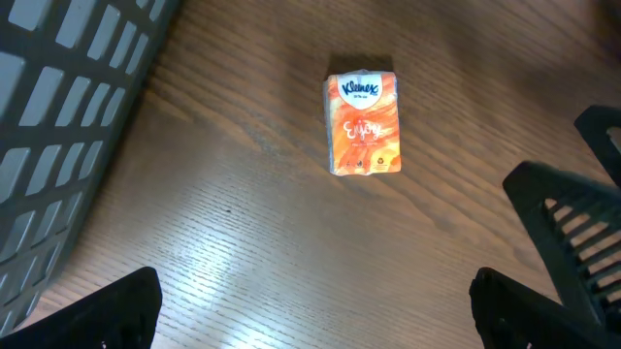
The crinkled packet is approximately 5 centimeters in width.
